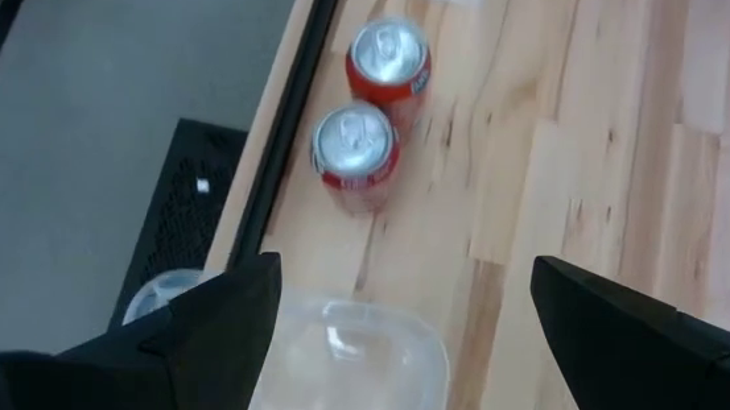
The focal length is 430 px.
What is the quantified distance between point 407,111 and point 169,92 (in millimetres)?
1235

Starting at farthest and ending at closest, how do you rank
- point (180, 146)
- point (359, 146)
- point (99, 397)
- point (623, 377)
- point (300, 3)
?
point (180, 146), point (300, 3), point (359, 146), point (623, 377), point (99, 397)

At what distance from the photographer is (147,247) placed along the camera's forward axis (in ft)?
2.17

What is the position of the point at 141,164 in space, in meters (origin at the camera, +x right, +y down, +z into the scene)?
(-0.681, -0.125, 1.305)

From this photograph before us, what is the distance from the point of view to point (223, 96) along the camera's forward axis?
52.76 inches

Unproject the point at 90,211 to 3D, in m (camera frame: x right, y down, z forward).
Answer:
(-0.822, 0.020, 1.280)

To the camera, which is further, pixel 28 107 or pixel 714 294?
pixel 28 107

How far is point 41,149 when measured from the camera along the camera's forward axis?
1.33 metres

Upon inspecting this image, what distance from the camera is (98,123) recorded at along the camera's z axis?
4.390 ft

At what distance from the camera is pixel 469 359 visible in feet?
1.23

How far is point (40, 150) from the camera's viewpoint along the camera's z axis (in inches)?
52.26

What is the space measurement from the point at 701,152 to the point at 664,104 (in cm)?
5.7

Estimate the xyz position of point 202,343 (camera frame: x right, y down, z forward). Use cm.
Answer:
(-2.5, 2.2, 6.7)

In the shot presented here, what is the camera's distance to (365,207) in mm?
361

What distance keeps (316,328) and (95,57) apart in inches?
56.38

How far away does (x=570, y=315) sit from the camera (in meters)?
0.09

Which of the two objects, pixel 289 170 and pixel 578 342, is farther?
pixel 289 170

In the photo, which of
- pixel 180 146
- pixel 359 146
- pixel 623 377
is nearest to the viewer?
pixel 623 377

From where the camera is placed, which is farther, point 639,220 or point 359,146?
point 639,220

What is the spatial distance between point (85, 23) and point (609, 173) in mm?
1648

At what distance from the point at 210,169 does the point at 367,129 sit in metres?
0.46

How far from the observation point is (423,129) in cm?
42.0

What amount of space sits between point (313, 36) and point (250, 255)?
22.7 centimetres
